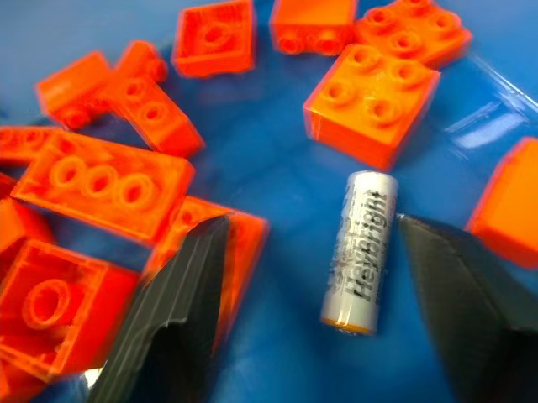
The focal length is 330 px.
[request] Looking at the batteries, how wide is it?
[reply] Maybe 0.015 m.
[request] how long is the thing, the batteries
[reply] I make the batteries about 0.050 m.
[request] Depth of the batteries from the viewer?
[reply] I'd say 0.097 m.
